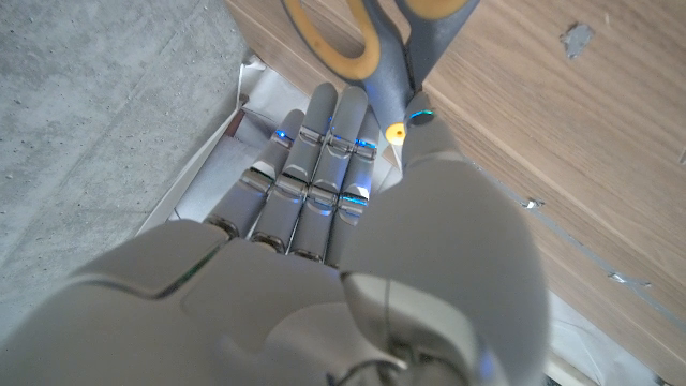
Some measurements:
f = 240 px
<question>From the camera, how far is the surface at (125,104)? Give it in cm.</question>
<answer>Approx. 48.5 cm</answer>
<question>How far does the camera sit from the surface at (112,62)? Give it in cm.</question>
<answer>Approx. 41.9 cm</answer>
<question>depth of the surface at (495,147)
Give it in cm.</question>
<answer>Approx. 30.3 cm</answer>
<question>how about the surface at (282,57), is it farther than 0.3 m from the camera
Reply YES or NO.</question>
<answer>YES</answer>
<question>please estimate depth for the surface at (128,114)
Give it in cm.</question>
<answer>Approx. 50.1 cm</answer>
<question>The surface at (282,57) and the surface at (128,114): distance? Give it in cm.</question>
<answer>Approx. 34.5 cm</answer>
